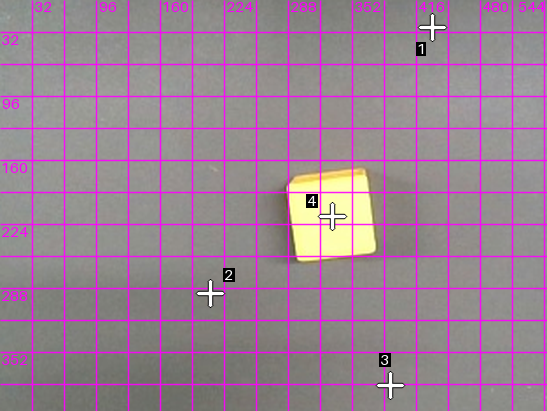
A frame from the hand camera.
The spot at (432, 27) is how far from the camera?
17.7 inches

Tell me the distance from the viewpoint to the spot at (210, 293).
19.4 inches

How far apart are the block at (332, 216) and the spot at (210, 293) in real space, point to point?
4.8 inches

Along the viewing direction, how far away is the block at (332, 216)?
16.7 inches

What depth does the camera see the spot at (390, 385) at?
19.2 inches

